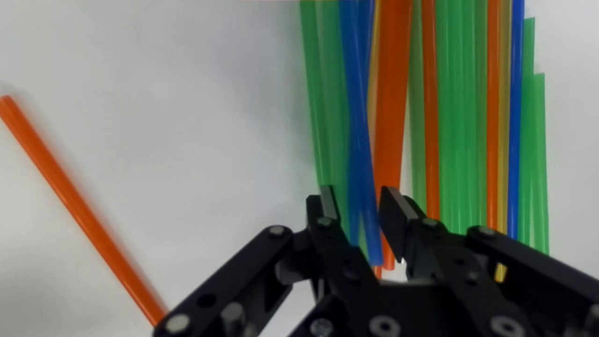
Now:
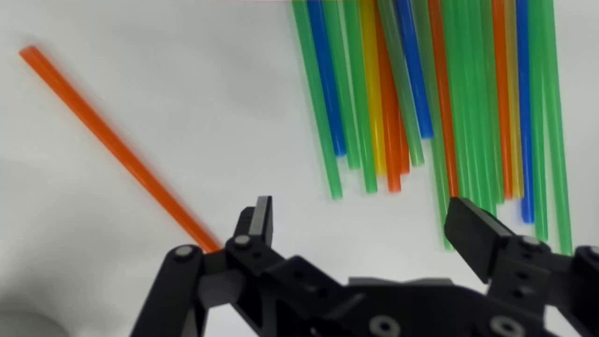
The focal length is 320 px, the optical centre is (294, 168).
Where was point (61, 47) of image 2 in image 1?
[38, 101]
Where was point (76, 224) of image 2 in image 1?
[16, 288]
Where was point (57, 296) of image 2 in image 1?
out of view
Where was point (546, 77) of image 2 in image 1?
[535, 188]
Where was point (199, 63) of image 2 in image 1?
[185, 134]
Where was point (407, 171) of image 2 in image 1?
[389, 266]
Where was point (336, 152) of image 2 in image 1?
hidden
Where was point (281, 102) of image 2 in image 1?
[266, 182]
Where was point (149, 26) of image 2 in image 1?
[139, 92]
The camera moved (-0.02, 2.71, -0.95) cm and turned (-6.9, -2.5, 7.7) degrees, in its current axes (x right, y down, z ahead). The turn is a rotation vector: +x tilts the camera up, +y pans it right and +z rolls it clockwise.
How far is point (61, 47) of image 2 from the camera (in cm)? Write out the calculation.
Match in image 1: (38, 101)
Lens distortion: small
Corrected for the turn = (38, 101) rotated by (6.9, 2.5, -7.7) degrees = (45, 97)
Shift in y = 97 - 47 = 50 px
Pixels from centre = 97 - 168 = -71 px
Depth = (focal length × move down - pixels from centre × move ahead) / shift = (320 × 2.71 - (-71) × (-0.95)) / 50 = (867.2 - 67.45) / 50 = 799.75 / 50 = 16.0 cm
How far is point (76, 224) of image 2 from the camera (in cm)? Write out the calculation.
Match in image 1: (16, 288)
Lens distortion: small
Corrected for the turn = (16, 288) rotated by (6.9, 2.5, -7.7) degrees = (65, 275)
Shift in y = 275 - 224 = 51 px
Pixels from centre = 275 - 168 = 107 px
Depth = (focal length × move down - pixels from centre × move ahead) / shift = (320 × 2.71 - 107 × (-0.95)) / 51 = (867.2 - (-101.65)) / 51 = 968.85 / 51 = 19.0 cm
